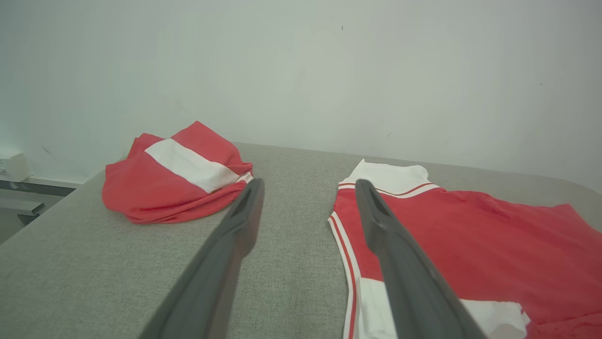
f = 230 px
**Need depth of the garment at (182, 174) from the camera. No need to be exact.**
0.28 m.

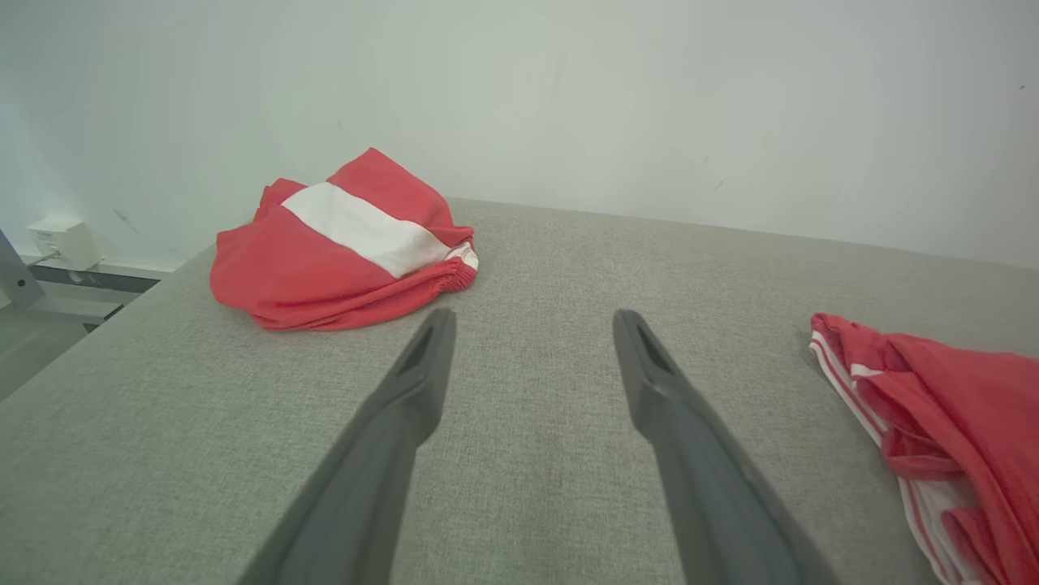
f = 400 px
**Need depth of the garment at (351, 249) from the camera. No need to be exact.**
0.26 m.

